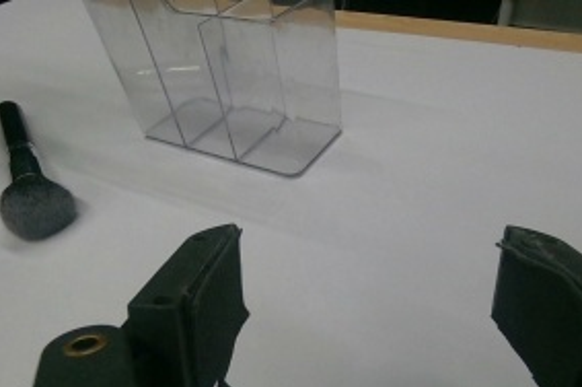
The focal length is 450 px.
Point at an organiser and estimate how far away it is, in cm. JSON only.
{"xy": [229, 79], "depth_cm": 22.3}
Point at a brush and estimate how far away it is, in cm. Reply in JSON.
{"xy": [27, 171], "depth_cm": 24.8}
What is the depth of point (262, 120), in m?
0.233
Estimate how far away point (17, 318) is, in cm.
20.2
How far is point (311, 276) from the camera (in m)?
0.206
